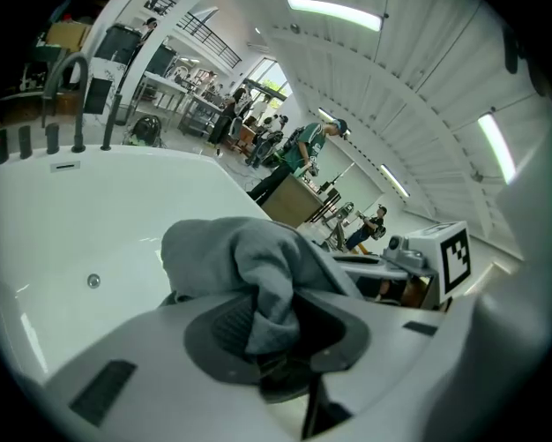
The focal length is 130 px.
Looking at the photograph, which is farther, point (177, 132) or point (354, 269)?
point (177, 132)

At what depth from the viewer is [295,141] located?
154.4 cm

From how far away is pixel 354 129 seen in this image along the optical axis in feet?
9.86

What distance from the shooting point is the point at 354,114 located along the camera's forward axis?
2.55 metres

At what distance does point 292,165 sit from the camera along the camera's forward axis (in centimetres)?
158.0

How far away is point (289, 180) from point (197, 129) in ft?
8.38

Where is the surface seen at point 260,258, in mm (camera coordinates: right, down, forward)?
(-10, 24, 83)

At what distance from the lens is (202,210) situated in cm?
71.2

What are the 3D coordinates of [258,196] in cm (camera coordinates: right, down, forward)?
(-23.9, -34.4, 182.3)

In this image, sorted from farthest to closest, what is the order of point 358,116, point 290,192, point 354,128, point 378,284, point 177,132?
point 354,128 > point 358,116 > point 177,132 > point 290,192 > point 378,284

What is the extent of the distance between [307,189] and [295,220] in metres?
0.34

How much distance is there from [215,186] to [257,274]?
2.431 feet

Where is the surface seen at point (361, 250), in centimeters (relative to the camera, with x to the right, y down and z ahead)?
(294.3, 99.9, 405.7)

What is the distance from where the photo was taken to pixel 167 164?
47.4 cm

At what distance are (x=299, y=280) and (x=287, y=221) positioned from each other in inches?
52.88

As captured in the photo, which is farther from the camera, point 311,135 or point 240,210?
point 311,135

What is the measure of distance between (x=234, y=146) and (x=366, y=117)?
11.505ft

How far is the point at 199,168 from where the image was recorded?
65.3cm

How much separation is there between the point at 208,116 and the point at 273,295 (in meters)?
3.56

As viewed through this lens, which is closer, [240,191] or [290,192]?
[240,191]

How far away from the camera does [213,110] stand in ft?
6.66

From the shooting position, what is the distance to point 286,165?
5.267 ft

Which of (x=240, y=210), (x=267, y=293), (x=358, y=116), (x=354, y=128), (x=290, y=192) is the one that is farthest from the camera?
(x=354, y=128)
